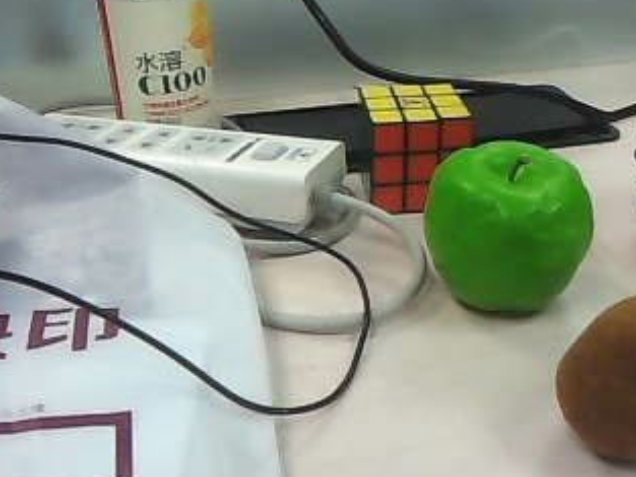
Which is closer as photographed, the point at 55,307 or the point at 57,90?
the point at 55,307

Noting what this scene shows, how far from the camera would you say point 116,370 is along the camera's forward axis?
1.178ft

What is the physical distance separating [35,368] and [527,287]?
0.674 ft

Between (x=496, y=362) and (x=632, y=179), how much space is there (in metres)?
0.209

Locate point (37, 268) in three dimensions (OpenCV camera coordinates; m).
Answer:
(-0.121, 0.013, 0.415)

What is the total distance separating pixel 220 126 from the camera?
0.605m

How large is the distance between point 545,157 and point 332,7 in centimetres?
30.0

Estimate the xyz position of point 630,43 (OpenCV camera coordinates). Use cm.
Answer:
(26.1, -16.3, 74.5)

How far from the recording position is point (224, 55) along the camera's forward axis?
668mm

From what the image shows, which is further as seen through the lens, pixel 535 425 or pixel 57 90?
pixel 57 90

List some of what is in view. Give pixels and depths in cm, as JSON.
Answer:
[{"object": "glossy green apple", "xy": [506, 224], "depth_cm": 39.4}, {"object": "coloured cube", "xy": [415, 147], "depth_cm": 50.1}, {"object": "power strip", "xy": [200, 159], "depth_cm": 49.2}]

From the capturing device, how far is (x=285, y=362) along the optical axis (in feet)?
1.333

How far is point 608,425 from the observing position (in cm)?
32.7

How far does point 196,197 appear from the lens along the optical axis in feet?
1.534

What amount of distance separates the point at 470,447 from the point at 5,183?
0.254 m

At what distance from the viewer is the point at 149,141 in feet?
1.705

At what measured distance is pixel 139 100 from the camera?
56.3 cm

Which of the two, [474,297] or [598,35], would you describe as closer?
[474,297]
